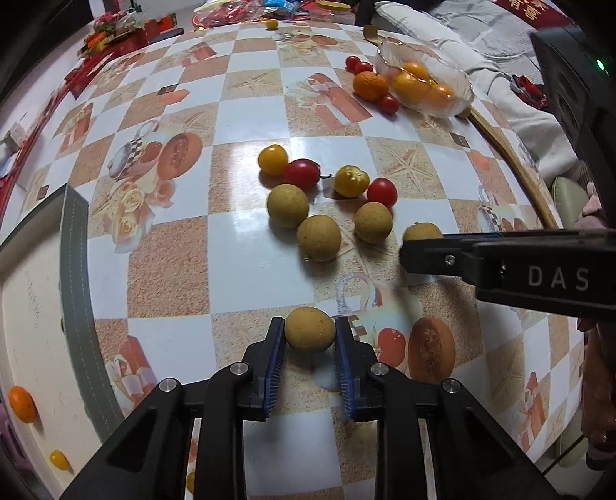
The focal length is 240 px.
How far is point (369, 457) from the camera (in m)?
0.115
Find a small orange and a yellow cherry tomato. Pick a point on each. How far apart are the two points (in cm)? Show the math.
Small orange: pixel (418, 72), depth: about 19.9 cm
Yellow cherry tomato: pixel (351, 181), depth: about 14.8 cm
Difference across the image: about 20.9 cm
Depth difference = 19.9 - 14.8 = 5.1 cm
Straight-line distance = sqrt(difference across the image^2 + depth difference^2) = sqrt(20.9^2 + 5.1^2) = 21.5 cm
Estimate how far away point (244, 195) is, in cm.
15.7
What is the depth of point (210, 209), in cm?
15.2
